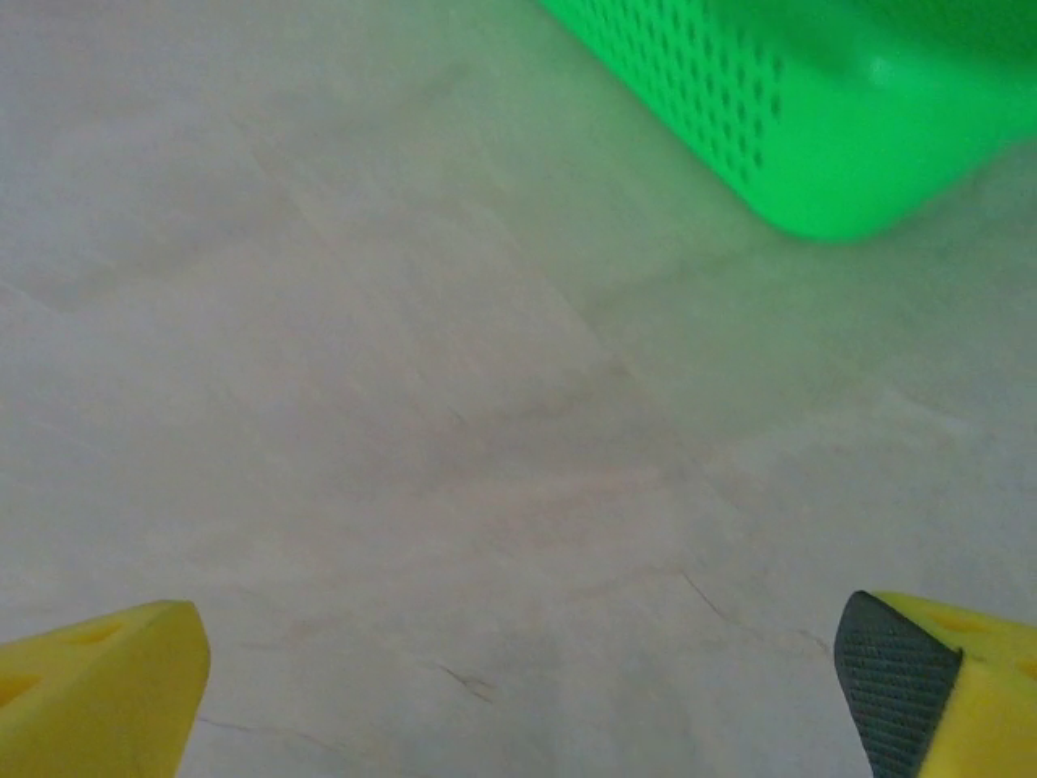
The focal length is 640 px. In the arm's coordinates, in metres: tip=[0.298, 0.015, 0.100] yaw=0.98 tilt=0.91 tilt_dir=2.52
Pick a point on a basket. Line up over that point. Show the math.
Basket: at (836, 112)
Where the gripper would land: (511, 662)
Gap right in the image ≈ 0.084 m
Gap up in the image ≈ 0.128 m
Image right, in the arm's axes = (cos(yaw), sin(yaw)) = (cos(0.98), sin(0.98)) = (0.557, 0.830)
Image up, in the arm's axes = (-sin(yaw), cos(yaw)) = (-0.830, 0.557)
Move = gap right · image right + gap up · image up = 0.084 · (0.557, 0.830) + 0.128 · (-0.830, 0.557) = (-0.059, 0.141) m
Target = tip + move = (0.298, 0.015) + (-0.059, 0.141) = (0.239, 0.156) m
Distance to move = √((-0.059)² + 0.141²) = 0.153 m
Already lined up (within 0.02 m)? 0.153 ≥ 0.02, so no
